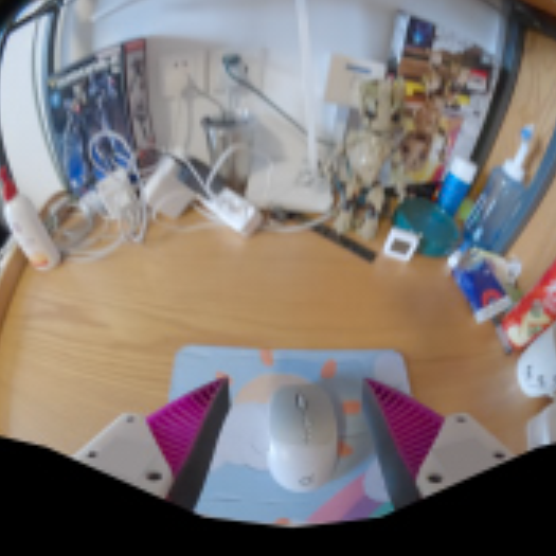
Estimate, in the real 3D scene, the distance from pixel column 211, row 306 to pixel column 223, row 115. -> 31.0 cm.
How far is pixel column 189, row 382 from me, looking through this camera? -> 27.1 cm.
I need to know: is pixel column 223, row 115 over 90 cm from the camera? (yes/no) -> No.
How far is pixel column 455, row 433 to pixel column 500, row 154? -> 56.3 cm.
